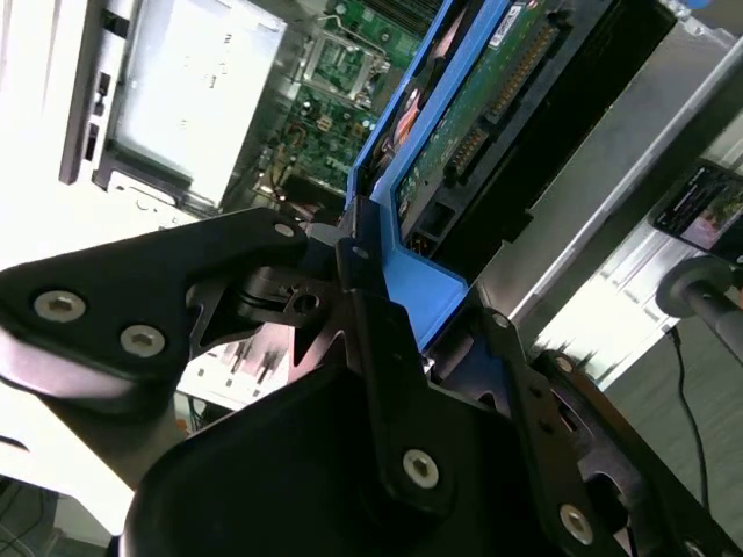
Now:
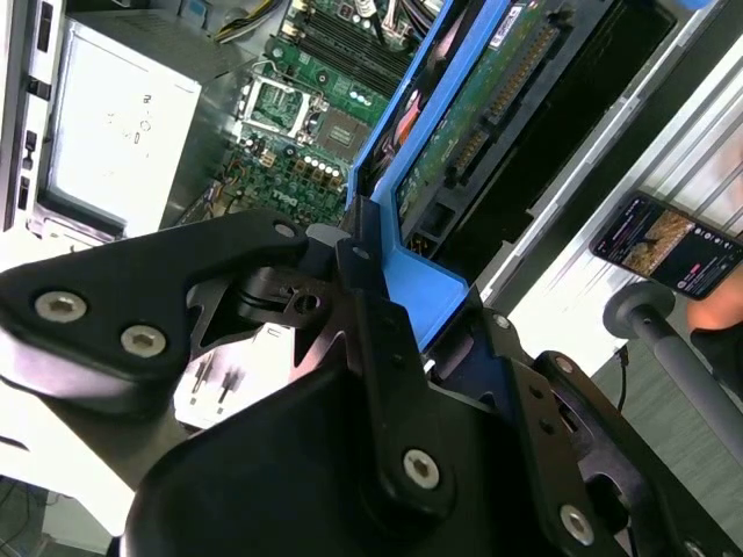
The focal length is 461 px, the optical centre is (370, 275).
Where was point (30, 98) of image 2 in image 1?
[107, 35]
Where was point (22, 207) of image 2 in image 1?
[89, 157]
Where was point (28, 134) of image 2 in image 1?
[102, 75]
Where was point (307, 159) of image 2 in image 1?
[365, 123]
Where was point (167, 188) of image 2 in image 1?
[241, 138]
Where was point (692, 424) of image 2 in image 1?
[710, 420]
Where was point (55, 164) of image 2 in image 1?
[125, 111]
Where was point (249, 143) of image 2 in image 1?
[306, 105]
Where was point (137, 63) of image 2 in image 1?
out of view
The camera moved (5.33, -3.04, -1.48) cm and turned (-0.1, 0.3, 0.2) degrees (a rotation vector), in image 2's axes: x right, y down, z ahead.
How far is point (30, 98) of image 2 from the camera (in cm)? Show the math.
Same point in image 1: (107, 35)
Lens distortion: small
With the camera's turn undone = (107, 35) rotated by (0.1, -0.3, -0.2) degrees = (103, 34)
Parallax in x = 103 - 30 = 73 px
Pixels from centre = 103 - 370 = -267 px
Depth = (focal length × move right - pixels from centre × move ahead) / parallax = (461 × 5.33 - (-267) × (-1.48)) / 73 = (2457.13 - 395.16) / 73 = 2061.97 / 73 = 28.2 cm
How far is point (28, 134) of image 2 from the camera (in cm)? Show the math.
Same point in image 1: (102, 75)
Lens distortion: small
With the camera's turn undone = (102, 75) rotated by (0.1, -0.3, -0.2) degrees = (98, 74)
Parallax in x = 98 - 28 = 70 px
Pixels from centre = 98 - 370 = -272 px
Depth = (focal length × move right - pixels from centre × move ahead) / parallax = (461 × 5.33 - (-272) × (-1.48)) / 70 = (2457.13 - 402.56) / 70 = 2054.57 / 70 = 29.4 cm
